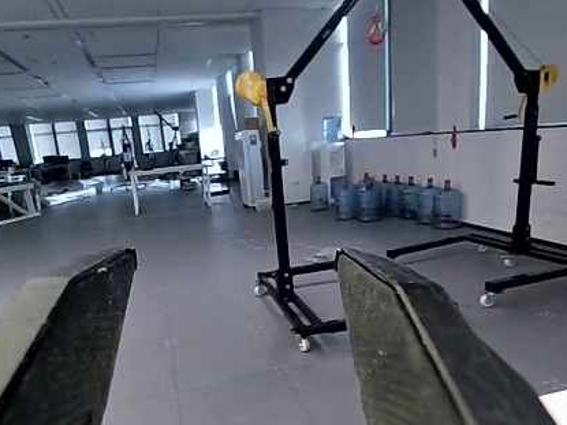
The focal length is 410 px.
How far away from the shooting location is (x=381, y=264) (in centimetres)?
8.4

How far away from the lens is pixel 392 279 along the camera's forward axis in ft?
0.246

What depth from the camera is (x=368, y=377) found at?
82mm

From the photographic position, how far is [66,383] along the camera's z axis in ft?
0.207

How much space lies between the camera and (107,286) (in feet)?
0.257

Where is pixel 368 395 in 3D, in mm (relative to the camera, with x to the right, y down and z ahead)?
(17, 36, 83)

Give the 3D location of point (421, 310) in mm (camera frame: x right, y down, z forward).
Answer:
(22, 16, 68)

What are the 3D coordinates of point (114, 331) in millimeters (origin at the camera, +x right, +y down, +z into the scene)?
(-36, 25, 84)

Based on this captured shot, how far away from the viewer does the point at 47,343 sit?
5.9 centimetres

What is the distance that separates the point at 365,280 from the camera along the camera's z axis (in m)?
0.082

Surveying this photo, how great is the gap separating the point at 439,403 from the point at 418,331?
10 millimetres

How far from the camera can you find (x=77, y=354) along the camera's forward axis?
67 mm

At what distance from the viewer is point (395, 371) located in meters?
0.071
